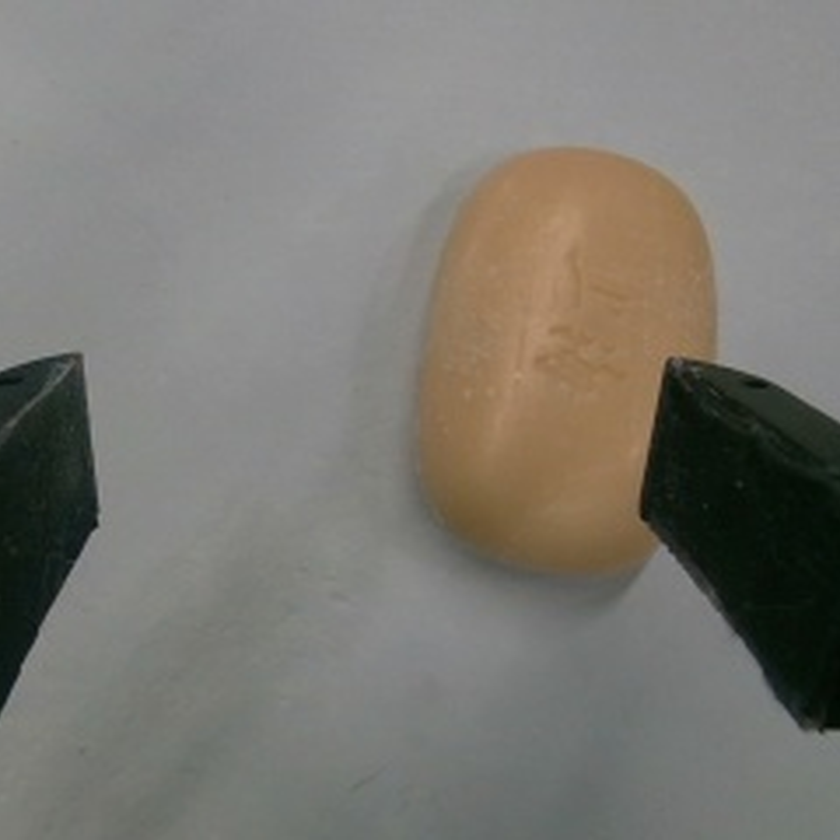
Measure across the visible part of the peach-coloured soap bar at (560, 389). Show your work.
Real size ≈ 9.0 cm
Edge pixels: (529, 564), (604, 151)
Size in the image = √((604 − 529)² + (564 − 151)²) = 420 px
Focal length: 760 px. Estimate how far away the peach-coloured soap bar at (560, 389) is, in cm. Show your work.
Distance = focal length × real size / size in the image = 760 × 9.0 / 420 = 16.3 cm
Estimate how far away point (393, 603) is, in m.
0.16
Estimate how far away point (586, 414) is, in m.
0.14
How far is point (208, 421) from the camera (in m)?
0.17
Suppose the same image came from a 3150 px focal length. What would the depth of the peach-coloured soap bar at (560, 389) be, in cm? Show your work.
Distance = focal length × real size / size in the image = 3150 × 9.0 / 420 = 67.5 cm
